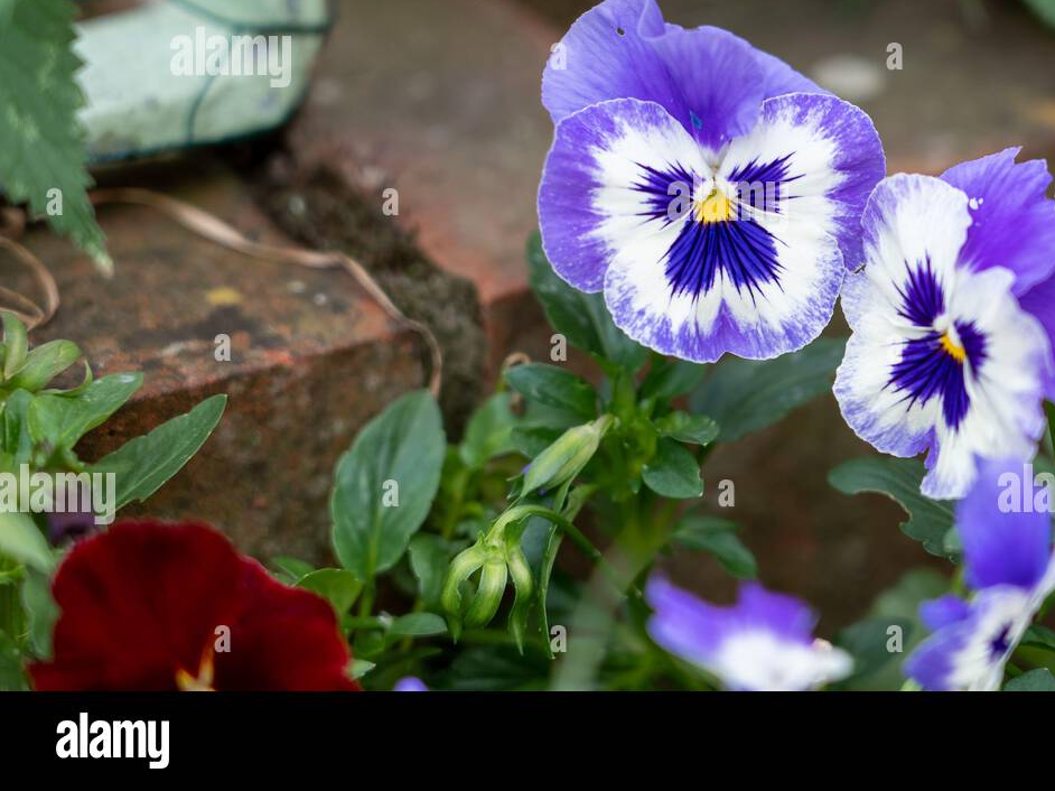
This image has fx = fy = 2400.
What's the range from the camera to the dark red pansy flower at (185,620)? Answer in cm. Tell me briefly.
Approximately 40 cm.
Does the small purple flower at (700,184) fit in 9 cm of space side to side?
Yes
